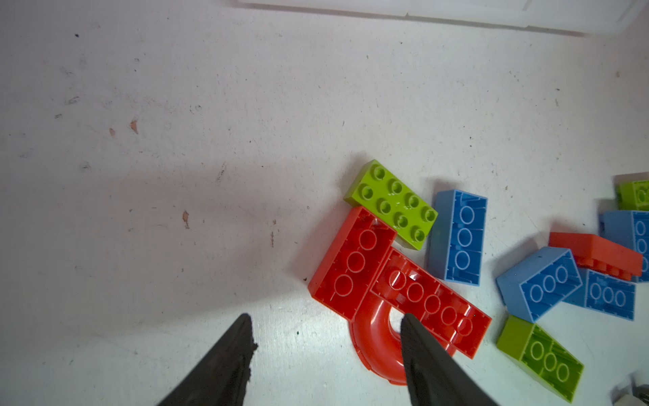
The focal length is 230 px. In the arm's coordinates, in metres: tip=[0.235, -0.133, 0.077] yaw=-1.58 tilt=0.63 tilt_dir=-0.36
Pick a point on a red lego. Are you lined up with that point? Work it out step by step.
Red lego: at (343, 278)
Going straight down, the gripper lands at: (300, 287)
Gap right in the image ≈ 0.026 m
Gap up in the image ≈ 0.008 m
Image right, in the arm's axes = (cos(yaw), sin(yaw)) = (cos(-1.58), sin(-1.58)) = (-0.009, -1.000)
Image up, in the arm's axes = (-sin(yaw), cos(yaw)) = (1.000, -0.009)
Move = gap right · image right + gap up · image up = 0.026 · (-0.009, -1.000) + 0.008 · (1.000, -0.009) = (0.008, -0.026) m
Target = tip + move = (0.235, -0.133) + (0.008, -0.026) = (0.243, -0.159) m
Length of the move = √(0.008² + (-0.026)²) = 0.027 m
Lined up (within 0.02 m)? 0.027 ≥ 0.02, so no
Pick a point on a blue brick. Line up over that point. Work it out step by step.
Blue brick: at (542, 281)
Going straight down, the gripper lands at: (300, 287)
Gap right in the image ≈ 0.197 m
Gap up in the image ≈ -0.003 m
Image right, in the arm's axes = (cos(yaw), sin(yaw)) = (cos(-1.58), sin(-1.58)) = (-0.009, -1.000)
Image up, in the arm's axes = (-sin(yaw), cos(yaw)) = (1.000, -0.009)
Move = gap right · image right + gap up · image up = 0.197 · (-0.009, -1.000) + (-0.003) · (1.000, -0.009) = (-0.005, -0.197) m
Target = tip + move = (0.235, -0.133) + (-0.005, -0.197) = (0.230, -0.330) m
Length of the move = √((-0.005)² + (-0.197)²) = 0.197 m
Already lined up (within 0.02 m)? 0.197 ≥ 0.02, so no
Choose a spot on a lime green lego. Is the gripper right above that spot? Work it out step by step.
Lime green lego: at (526, 343)
Going straight down, the gripper lands at: (300, 287)
Gap right in the image ≈ 0.173 m
Gap up in the image ≈ -0.045 m
Image right, in the arm's axes = (cos(yaw), sin(yaw)) = (cos(-1.58), sin(-1.58)) = (-0.009, -1.000)
Image up, in the arm's axes = (-sin(yaw), cos(yaw)) = (1.000, -0.009)
Move = gap right · image right + gap up · image up = 0.173 · (-0.009, -1.000) + (-0.045) · (1.000, -0.009) = (-0.047, -0.173) m
Target = tip + move = (0.235, -0.133) + (-0.047, -0.173) = (0.188, -0.306) m
Length of the move = √((-0.047)² + (-0.173)²) = 0.179 m
Lined up (within 0.02 m)? 0.179 ≥ 0.02, so no
